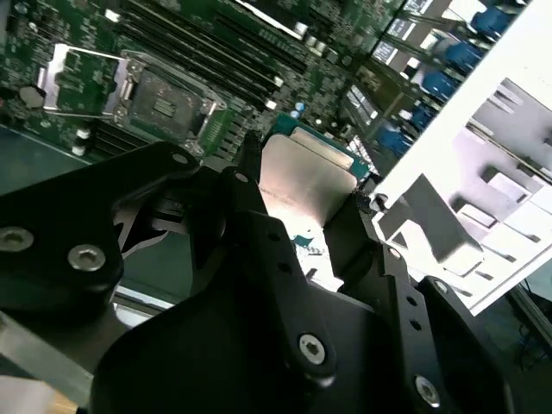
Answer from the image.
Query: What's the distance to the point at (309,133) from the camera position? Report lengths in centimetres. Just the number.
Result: 13.6
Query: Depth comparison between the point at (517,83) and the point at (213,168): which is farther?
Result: point at (517,83)
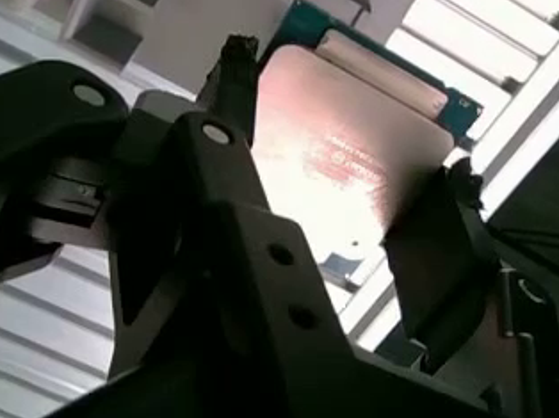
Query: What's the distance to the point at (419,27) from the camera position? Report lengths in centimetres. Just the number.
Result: 35.8
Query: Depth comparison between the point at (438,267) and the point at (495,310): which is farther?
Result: point at (438,267)
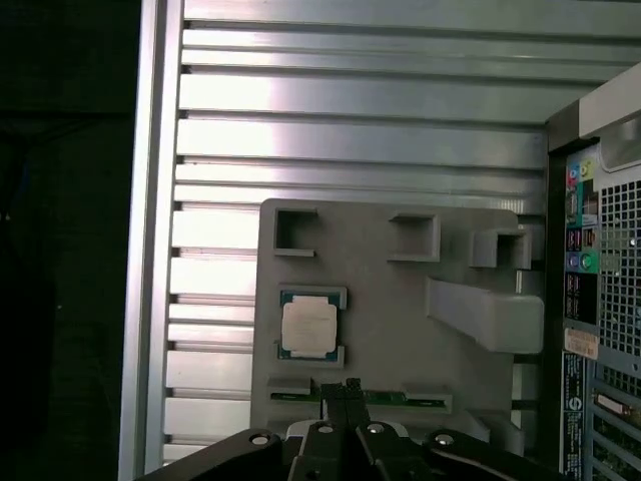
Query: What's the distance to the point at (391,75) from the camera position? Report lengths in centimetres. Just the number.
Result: 34.5
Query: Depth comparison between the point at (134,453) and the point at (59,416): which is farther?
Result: point at (59,416)
